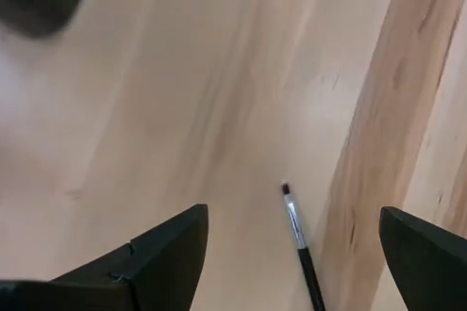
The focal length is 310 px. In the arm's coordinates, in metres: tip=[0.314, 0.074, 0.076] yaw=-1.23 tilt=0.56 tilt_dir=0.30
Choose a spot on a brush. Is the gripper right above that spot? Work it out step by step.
Brush: pixel (303, 259)
Spot straight below the gripper: (283, 230)
Offset right in the picture ≈ 0.011 m
Offset up in the picture ≈ -0.017 m
Picture right, in the arm's axes = (cos(yaw), sin(yaw)) = (cos(-1.23), sin(-1.23)) = (0.334, -0.942)
Picture up, in the arm's axes = (-sin(yaw), cos(yaw)) = (0.942, 0.334)
Move = offset right * picture right + offset up * picture up = 0.011 * (0.334, -0.942) + (-0.017) * (0.942, 0.334) = (-0.012, -0.016) m
New position = tip + move = (0.314, 0.074) + (-0.012, -0.016) = (0.302, 0.058) m
Distance to move = sqrt((-0.012)^2 + (-0.016)^2) = 0.02000 m
Lined up (within 0.02 m)? 0.02000 >= 0.02, so no
